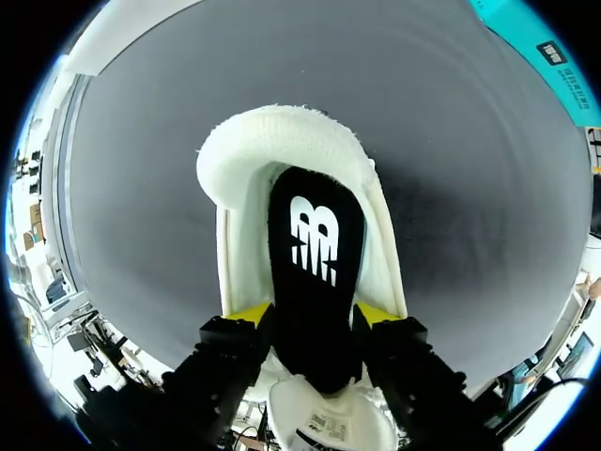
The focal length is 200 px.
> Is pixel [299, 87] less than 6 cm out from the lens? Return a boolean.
false
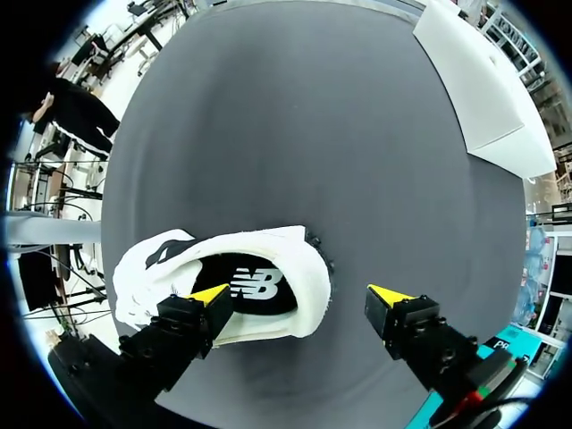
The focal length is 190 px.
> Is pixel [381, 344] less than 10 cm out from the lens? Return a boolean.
false
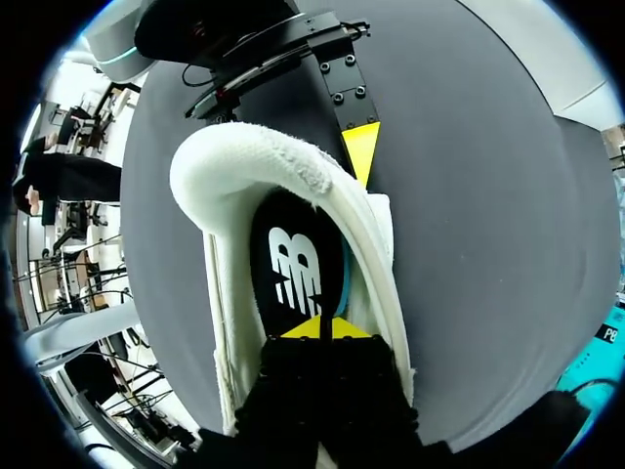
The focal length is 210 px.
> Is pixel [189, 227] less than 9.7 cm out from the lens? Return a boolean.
false
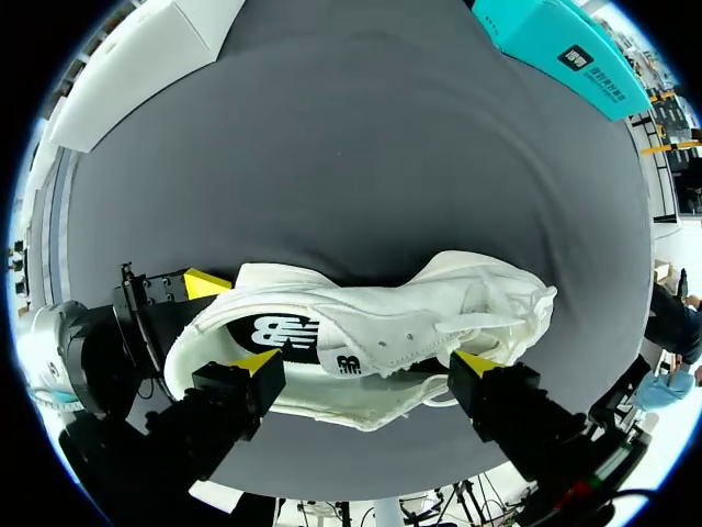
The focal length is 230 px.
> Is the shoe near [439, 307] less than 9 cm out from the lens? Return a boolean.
false
